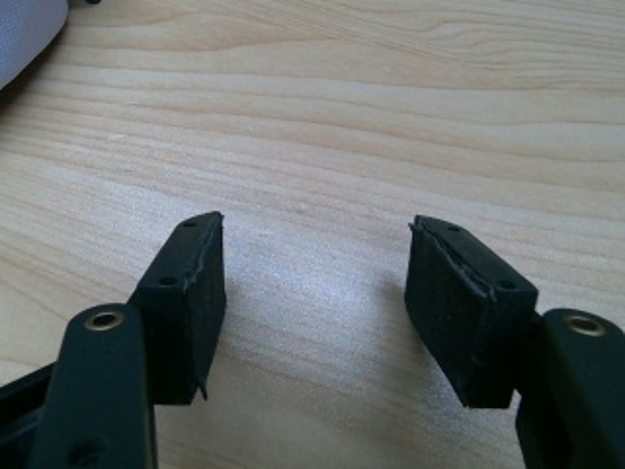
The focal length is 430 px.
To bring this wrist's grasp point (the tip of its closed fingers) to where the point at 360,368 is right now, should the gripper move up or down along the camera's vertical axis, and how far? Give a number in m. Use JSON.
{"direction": "down", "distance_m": 0.025}

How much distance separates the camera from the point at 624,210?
0.130m

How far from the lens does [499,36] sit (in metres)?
0.168

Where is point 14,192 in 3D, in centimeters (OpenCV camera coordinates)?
(-8.8, -1.2, 11.9)

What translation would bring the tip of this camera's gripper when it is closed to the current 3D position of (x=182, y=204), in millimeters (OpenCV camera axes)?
(-38, -15, 8)

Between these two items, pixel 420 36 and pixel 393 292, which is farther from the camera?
pixel 420 36

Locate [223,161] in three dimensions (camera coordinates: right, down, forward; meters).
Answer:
(-0.027, -0.023, 0.129)

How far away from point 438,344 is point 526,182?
0.073 metres

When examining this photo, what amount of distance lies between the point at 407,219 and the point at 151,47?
112 millimetres

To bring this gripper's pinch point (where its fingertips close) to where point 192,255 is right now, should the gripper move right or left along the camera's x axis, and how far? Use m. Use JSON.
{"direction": "left", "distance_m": 0.022}

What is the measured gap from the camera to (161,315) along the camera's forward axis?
65 millimetres

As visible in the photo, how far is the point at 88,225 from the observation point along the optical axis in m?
0.115

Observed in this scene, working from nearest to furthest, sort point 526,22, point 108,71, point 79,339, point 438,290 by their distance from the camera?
point 79,339 < point 438,290 < point 108,71 < point 526,22

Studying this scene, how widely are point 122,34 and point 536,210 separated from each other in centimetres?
15.7

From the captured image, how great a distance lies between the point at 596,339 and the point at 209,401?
0.075 m

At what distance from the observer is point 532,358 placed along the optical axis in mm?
70

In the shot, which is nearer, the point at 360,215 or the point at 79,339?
the point at 79,339

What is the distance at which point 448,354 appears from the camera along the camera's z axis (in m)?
0.081

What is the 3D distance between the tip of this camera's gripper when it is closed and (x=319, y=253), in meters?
0.004

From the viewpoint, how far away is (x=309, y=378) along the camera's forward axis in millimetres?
99

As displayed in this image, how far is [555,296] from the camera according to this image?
0.375 ft

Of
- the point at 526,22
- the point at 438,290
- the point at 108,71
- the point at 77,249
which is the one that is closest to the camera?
the point at 438,290

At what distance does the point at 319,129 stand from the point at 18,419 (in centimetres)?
11.0

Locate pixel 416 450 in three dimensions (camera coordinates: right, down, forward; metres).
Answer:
(0.023, 0.047, 0.094)

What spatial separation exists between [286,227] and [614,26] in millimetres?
159

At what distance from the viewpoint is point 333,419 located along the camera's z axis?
0.096m
